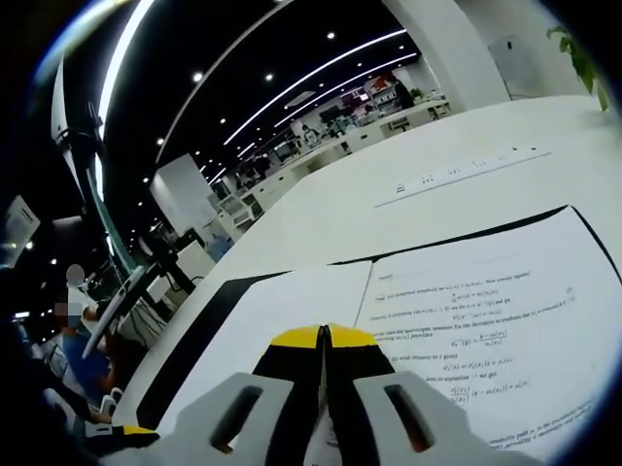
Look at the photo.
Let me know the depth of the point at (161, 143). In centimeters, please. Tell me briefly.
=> The point at (161, 143) sits 271.6 cm from the camera.
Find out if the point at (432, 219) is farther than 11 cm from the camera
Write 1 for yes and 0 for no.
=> 1
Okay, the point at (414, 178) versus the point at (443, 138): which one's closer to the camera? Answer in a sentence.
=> Between the point at (414, 178) and the point at (443, 138), the one that comes first in depth is the point at (414, 178).
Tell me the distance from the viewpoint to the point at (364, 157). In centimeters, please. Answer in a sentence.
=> The point at (364, 157) lies at roughly 61.2 cm from the camera.
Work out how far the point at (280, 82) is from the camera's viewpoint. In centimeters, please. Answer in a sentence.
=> Relative to the camera, the point at (280, 82) sits at a depth of 373.5 cm.
